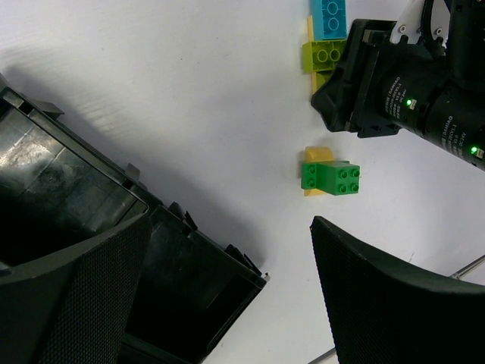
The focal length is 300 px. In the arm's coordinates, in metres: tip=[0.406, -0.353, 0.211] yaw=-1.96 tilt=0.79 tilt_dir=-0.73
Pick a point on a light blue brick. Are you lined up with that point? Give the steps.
Light blue brick: at (328, 15)
Spot straight below the gripper: (181, 173)
Offset right in the picture ≈ 0.160 m
Offset up in the picture ≈ 0.177 m
Picture right, in the arm's axes = (cos(yaw), sin(yaw)) = (cos(-1.96), sin(-1.96)) = (-0.379, -0.925)
Picture up, in the arm's axes = (-sin(yaw), cos(yaw)) = (0.925, -0.379)
Move = offset right · picture right + offset up · picture up = 0.160 · (-0.379, -0.925) + 0.177 · (0.925, -0.379) = (0.103, -0.215) m
Target = tip + move = (0.406, -0.353) + (0.103, -0.215) = (0.509, -0.568) m
Length of the move = √(0.103² + (-0.215)²) = 0.238 m
Lined up (within 0.02 m)? 0.238 ≥ 0.02, so no
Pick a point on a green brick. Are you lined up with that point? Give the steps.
Green brick: at (333, 179)
Spot straight below the gripper: (181, 173)
Offset right in the picture ≈ 0.157 m
Offset up in the picture ≈ -0.003 m
Picture right, in the arm's axes = (cos(yaw), sin(yaw)) = (cos(-1.96), sin(-1.96)) = (-0.379, -0.925)
Picture up, in the arm's axes = (-sin(yaw), cos(yaw)) = (0.925, -0.379)
Move = offset right · picture right + offset up · picture up = 0.157 · (-0.379, -0.925) + (-0.003) · (0.925, -0.379) = (-0.062, -0.144) m
Target = tip + move = (0.406, -0.353) + (-0.062, -0.144) = (0.344, -0.497) m
Length of the move = √((-0.062)² + (-0.144)²) = 0.157 m
Lined up (within 0.02 m)? 0.157 ≥ 0.02, so no
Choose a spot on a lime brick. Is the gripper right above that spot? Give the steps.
Lime brick: at (324, 54)
Spot straight below the gripper: (181, 173)
Offset right in the picture ≈ 0.158 m
Offset up in the picture ≈ 0.135 m
Picture right, in the arm's axes = (cos(yaw), sin(yaw)) = (cos(-1.96), sin(-1.96)) = (-0.379, -0.925)
Picture up, in the arm's axes = (-sin(yaw), cos(yaw)) = (0.925, -0.379)
Move = offset right · picture right + offset up · picture up = 0.158 · (-0.379, -0.925) + 0.135 · (0.925, -0.379) = (0.065, -0.197) m
Target = tip + move = (0.406, -0.353) + (0.065, -0.197) = (0.471, -0.550) m
Length of the move = √(0.065² + (-0.197)²) = 0.207 m
Lined up (within 0.02 m)? 0.207 ≥ 0.02, so no
